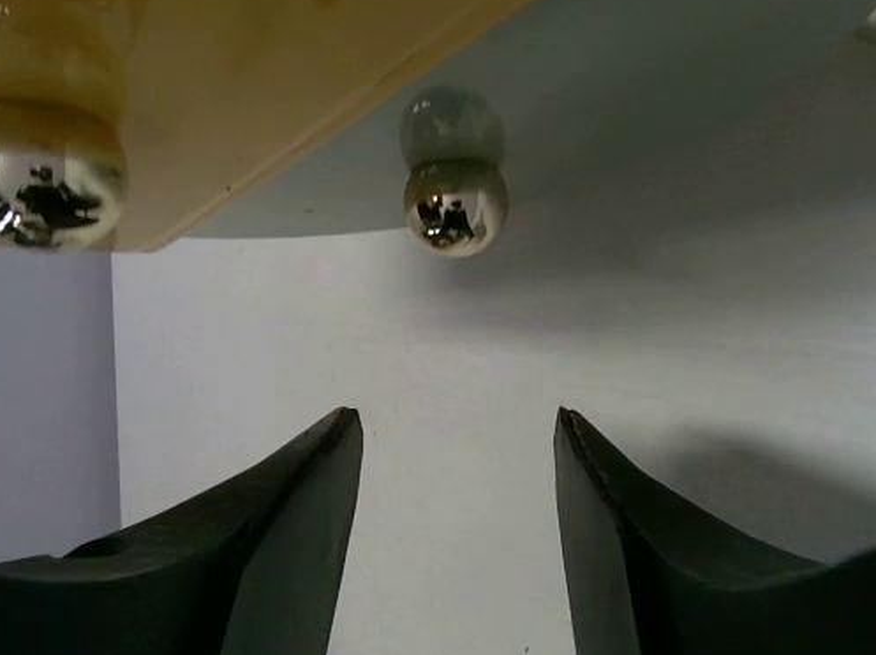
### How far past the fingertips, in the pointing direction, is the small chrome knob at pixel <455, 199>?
The small chrome knob at pixel <455, 199>: 3.4 centimetres.

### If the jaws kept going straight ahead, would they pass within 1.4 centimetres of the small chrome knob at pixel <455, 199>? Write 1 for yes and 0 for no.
0

